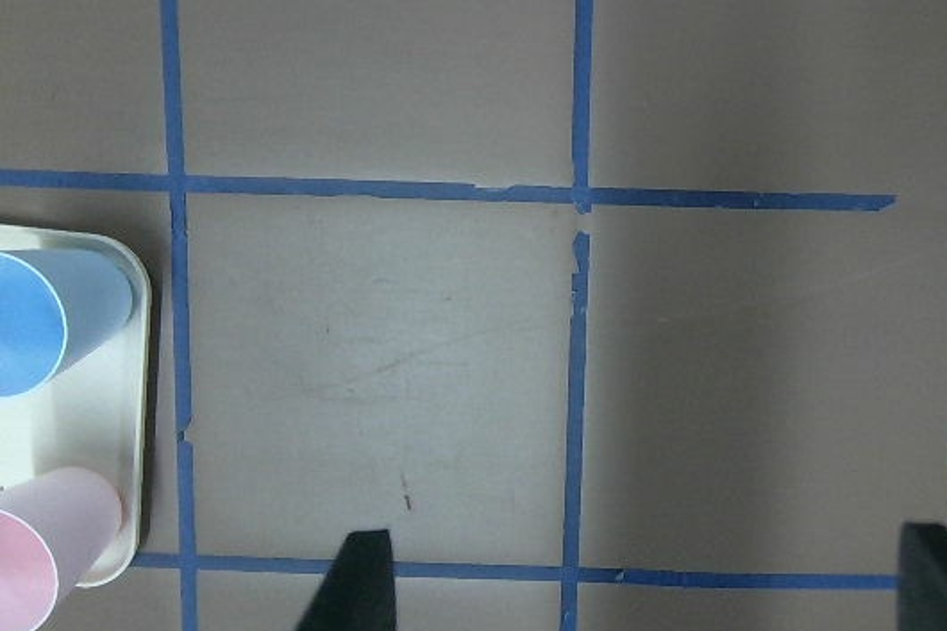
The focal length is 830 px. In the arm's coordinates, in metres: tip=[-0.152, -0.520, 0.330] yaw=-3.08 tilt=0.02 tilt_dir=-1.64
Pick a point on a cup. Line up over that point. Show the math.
Cup: pixel (65, 297)
Spot straight below the gripper: (600, 290)
Offset right in the image ≈ -0.274 m
Offset up in the image ≈ 0.014 m
Image right, in the arm's axes = (cos(yaw), sin(yaw)) = (cos(-3.08), sin(-3.08)) = (-0.998, -0.062)
Image up, in the arm's axes = (-sin(yaw), cos(yaw)) = (0.062, -0.998)
Move = offset right * image right + offset up * image up = -0.274 * (-0.998, -0.062) + 0.014 * (0.062, -0.998) = (0.274, 0.003) m
New position = tip + move = (-0.152, -0.520) + (0.274, 0.003) = (0.122, -0.517) m
Length of the move = sqrt(0.274^2 + 0.003^2) = 0.274 m
Lined up before the move (within 0.02 m)? 0.274 >= 0.02, so no
